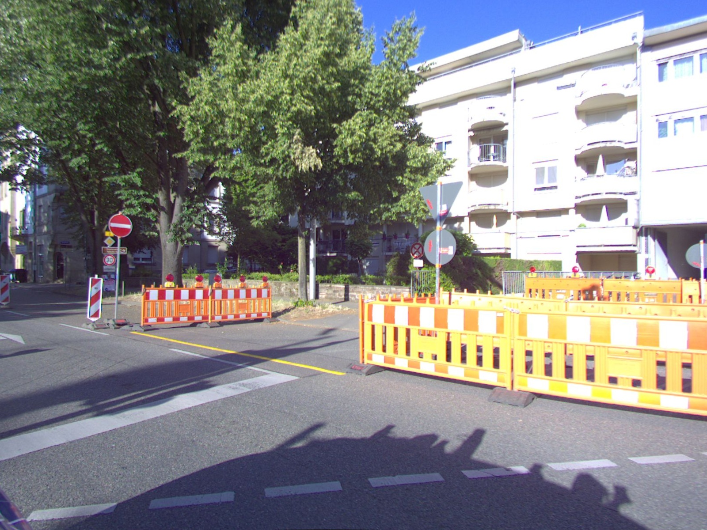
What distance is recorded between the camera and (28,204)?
4472cm

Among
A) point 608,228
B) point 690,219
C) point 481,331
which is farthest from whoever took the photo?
point 608,228

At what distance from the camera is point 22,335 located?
977 centimetres

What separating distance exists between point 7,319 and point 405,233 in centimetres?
2520

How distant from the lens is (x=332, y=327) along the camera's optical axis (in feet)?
40.1

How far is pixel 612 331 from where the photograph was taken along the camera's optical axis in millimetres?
4763

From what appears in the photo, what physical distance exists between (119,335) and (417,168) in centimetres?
880

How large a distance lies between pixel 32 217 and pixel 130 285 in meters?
23.3

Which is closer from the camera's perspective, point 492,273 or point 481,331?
point 481,331

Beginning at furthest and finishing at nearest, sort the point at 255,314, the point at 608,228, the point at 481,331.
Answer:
the point at 608,228, the point at 255,314, the point at 481,331

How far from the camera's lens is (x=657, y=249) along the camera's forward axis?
76.3ft

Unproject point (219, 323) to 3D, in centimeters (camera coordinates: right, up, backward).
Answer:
(-388, -165, -1256)

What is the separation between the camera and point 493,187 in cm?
2913

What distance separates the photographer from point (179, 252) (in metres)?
20.8

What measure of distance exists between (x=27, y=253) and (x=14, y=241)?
15.0 feet

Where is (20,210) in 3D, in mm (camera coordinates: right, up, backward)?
(-36541, 5786, -46441)

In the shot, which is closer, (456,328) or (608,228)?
(456,328)

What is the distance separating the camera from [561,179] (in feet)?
83.8

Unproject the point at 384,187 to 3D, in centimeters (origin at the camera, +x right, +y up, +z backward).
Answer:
(91, 224, -1309)

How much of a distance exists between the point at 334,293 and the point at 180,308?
20.4 feet

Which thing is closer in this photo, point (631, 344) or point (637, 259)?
point (631, 344)

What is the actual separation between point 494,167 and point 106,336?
78.6 ft

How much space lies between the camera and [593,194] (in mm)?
23545
